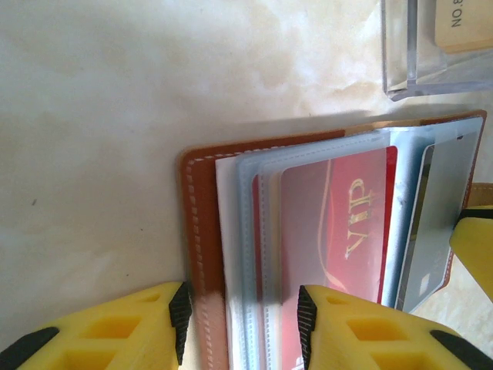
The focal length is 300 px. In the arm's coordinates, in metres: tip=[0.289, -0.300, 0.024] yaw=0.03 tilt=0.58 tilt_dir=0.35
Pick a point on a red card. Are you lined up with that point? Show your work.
Red card: at (339, 223)
Where the gripper would land: (244, 298)
Error right in the picture ≈ 0.035 m
Error up in the picture ≈ 0.019 m
Picture right, in the arm's axes = (cos(yaw), sin(yaw)) = (cos(0.03), sin(0.03)) = (1.000, 0.030)
Picture up, in the arm's axes = (-sin(yaw), cos(yaw)) = (-0.030, 1.000)
Move = error right · picture right + error up · picture up = 0.035 · (1.000, 0.030) + 0.019 · (-0.030, 1.000) = (0.034, 0.020) m
Target = tip + move = (0.289, -0.300) + (0.034, 0.020) = (0.323, -0.280) m
Length of the move = √(0.034² + 0.020²) = 0.039 m
Lined up (within 0.02 m)? 0.039 ≥ 0.02, so no
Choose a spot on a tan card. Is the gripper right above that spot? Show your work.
Tan card: at (466, 23)
Where the gripper would land: (244, 298)
Error right in the picture ≈ 0.085 m
Error up in the picture ≈ 0.085 m
Picture right, in the arm's axes = (cos(yaw), sin(yaw)) = (cos(0.03), sin(0.03)) = (1.000, 0.030)
Picture up, in the arm's axes = (-sin(yaw), cos(yaw)) = (-0.030, 1.000)
Move = error right · picture right + error up · picture up = 0.085 · (1.000, 0.030) + 0.085 · (-0.030, 1.000) = (0.082, 0.088) m
Target = tip + move = (0.289, -0.300) + (0.082, 0.088) = (0.371, -0.212) m
Length of the move = √(0.082² + 0.088²) = 0.120 m
Lined up (within 0.02 m)? 0.120 ≥ 0.02, so no
